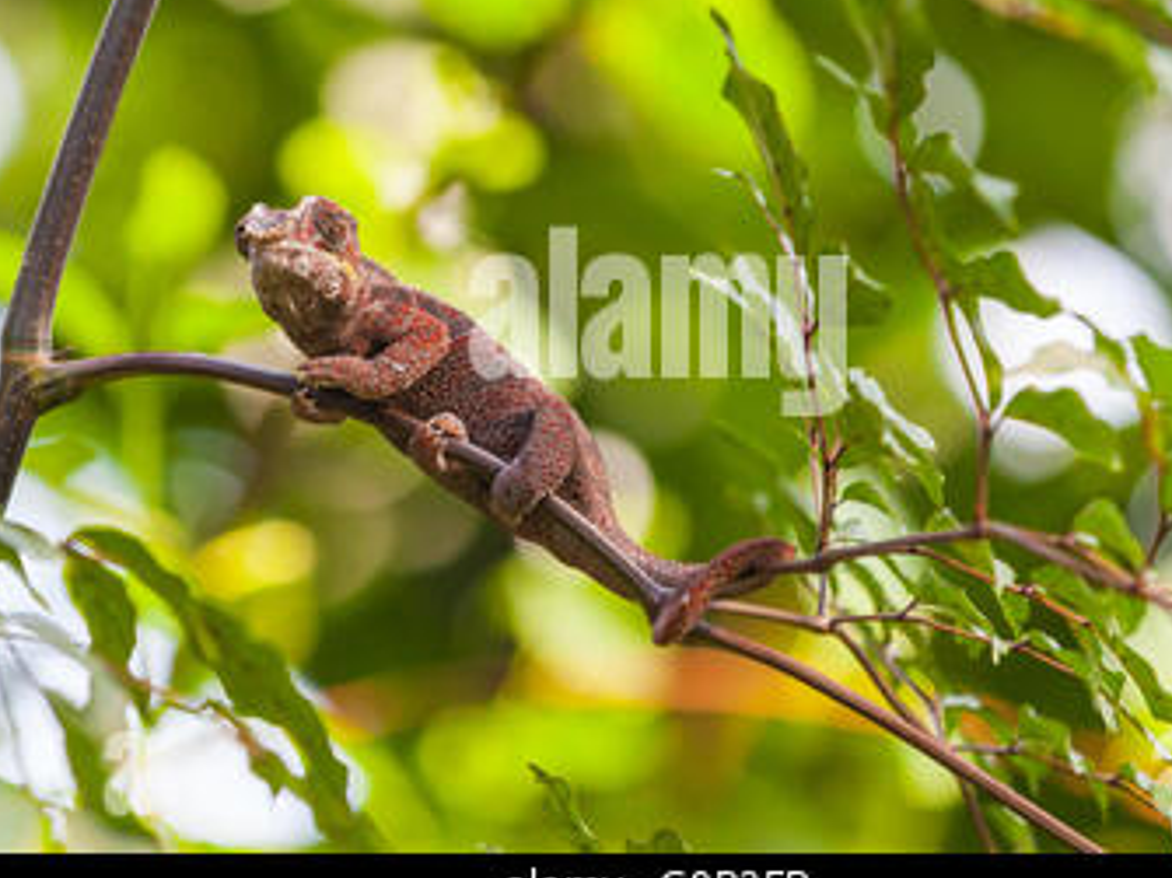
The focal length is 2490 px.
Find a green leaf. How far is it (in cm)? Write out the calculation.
Location: (246, 687)
Endpoints: (113, 529), (372, 841)
Apparent size = √((372 − 113)² + (841 − 529)²) = 405 px
Real size ≈ 5.7 cm
Depth = focal length × real size / apparent size = 2490 × 5.7 / 405 = 35.0 cm
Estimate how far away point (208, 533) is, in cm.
64.2
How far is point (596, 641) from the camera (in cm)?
63.5
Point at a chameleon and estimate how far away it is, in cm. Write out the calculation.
Location: (463, 407)
Endpoints: (239, 225), (708, 603)
Apparent size = √((708 − 239)² + (603 − 225)²) = 602 px
Real size ≈ 10.2 cm
Depth = focal length × real size / apparent size = 2490 × 10.2 / 602 = 42.2 cm
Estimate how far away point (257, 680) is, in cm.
35.0
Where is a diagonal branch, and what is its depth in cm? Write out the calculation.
Location: (453, 449)
Endpoints: (43, 365), (1093, 848)
Apparent size = √((1093 − 43)² + (848 − 365)²) = 1156 px
Real size ≈ 16.3 cm
Depth = focal length × real size / apparent size = 2490 × 16.3 / 1156 = 35.1 cm
